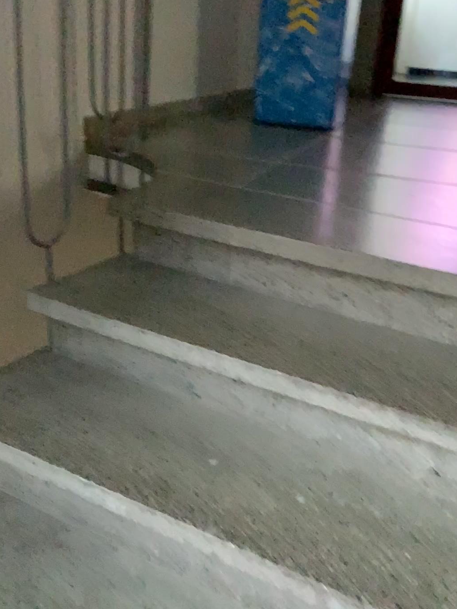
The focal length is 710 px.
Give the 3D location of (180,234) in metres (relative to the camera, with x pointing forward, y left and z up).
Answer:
(1.82, 0.12, 0.18)

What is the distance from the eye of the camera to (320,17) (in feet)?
9.77

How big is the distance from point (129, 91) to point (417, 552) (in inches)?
84.4

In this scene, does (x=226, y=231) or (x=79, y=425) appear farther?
(x=226, y=231)

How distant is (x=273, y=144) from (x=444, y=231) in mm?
1121

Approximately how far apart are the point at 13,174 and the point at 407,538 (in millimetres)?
1643

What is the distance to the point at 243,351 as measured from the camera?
1.43 metres

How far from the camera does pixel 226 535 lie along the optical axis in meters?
1.18

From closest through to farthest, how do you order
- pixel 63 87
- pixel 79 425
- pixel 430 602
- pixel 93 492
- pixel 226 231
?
pixel 430 602 < pixel 93 492 < pixel 79 425 < pixel 226 231 < pixel 63 87

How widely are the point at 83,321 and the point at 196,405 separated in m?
0.31

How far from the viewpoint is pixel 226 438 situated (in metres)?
1.43

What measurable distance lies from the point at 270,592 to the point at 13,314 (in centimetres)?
147

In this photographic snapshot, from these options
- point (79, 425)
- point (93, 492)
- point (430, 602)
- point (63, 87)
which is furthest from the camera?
point (63, 87)

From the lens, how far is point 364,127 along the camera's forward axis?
3421mm

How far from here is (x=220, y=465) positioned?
1346 millimetres

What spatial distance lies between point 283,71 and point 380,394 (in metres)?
2.11

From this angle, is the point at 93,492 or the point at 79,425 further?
the point at 79,425

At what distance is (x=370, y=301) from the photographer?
1.60m

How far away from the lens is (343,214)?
72.0 inches

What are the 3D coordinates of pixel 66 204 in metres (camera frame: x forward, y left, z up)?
(2.57, 0.58, 0.36)

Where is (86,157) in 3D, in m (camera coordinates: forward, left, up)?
(2.57, 0.51, 0.53)

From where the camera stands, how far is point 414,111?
4.21 metres
